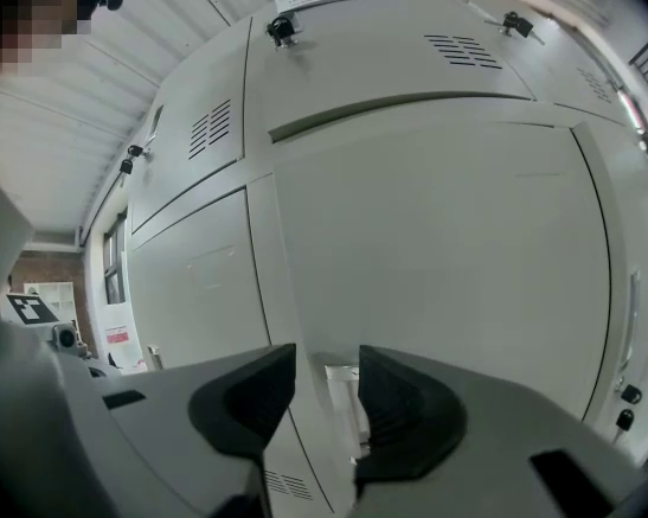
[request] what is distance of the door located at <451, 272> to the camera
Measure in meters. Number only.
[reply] 0.097
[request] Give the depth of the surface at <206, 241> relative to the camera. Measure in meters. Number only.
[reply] 0.155
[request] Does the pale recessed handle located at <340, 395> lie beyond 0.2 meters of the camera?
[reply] no
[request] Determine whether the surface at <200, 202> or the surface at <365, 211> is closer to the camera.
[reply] surface at <365, 211>
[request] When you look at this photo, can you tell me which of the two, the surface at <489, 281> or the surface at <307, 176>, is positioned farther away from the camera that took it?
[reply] surface at <307, 176>
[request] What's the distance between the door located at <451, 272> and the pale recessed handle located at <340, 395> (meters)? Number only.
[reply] 0.118
